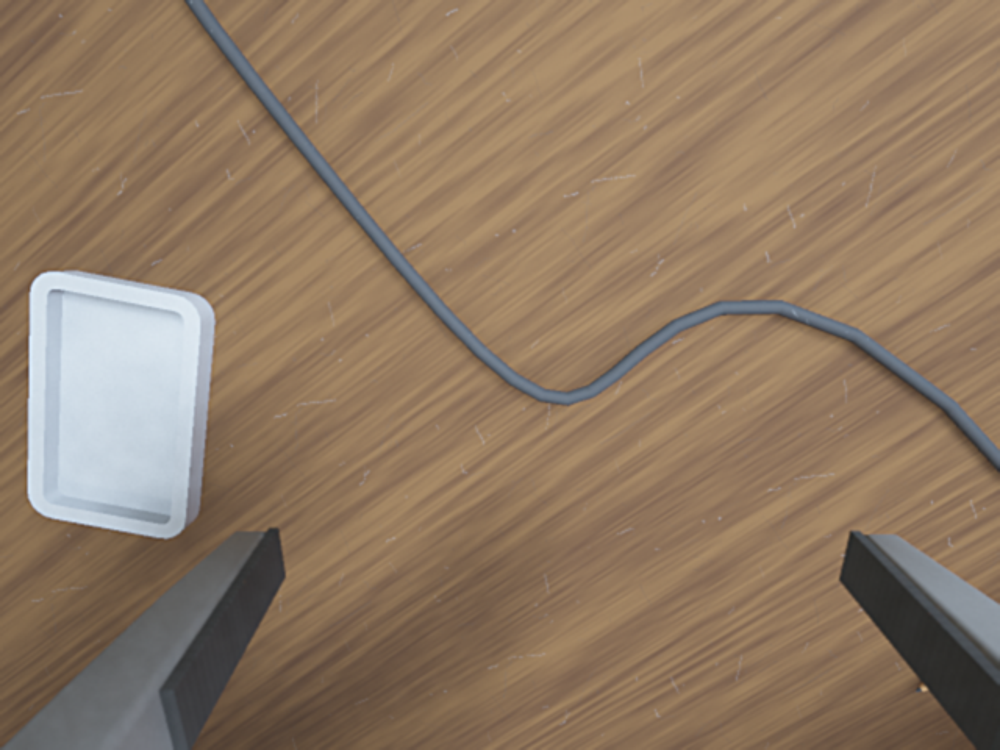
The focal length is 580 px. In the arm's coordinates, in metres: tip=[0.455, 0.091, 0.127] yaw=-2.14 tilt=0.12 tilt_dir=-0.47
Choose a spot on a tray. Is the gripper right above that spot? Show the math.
Tray: pixel (117, 402)
Where the gripper would land: (534, 379)
Gap right in the image ≈ -0.182 m
Gap up in the image ≈ -0.011 m
Image right, in the arm's axes = (cos(yaw), sin(yaw)) = (cos(-2.14), sin(-2.14)) = (-0.539, -0.842)
Image up, in the arm's axes = (-sin(yaw), cos(yaw)) = (0.842, -0.539)
Move = gap right * image right + gap up * image up = -0.182 * (-0.539, -0.842) + (-0.011) * (0.842, -0.539) = (0.089, 0.159) m
New position = tip + move = (0.455, 0.091) + (0.089, 0.159) = (0.544, 0.250) m
Length of the move = sqrt(0.089^2 + 0.159^2) = 0.182 m
Lined up (within 0.02 m)? 0.182 >= 0.02, so no
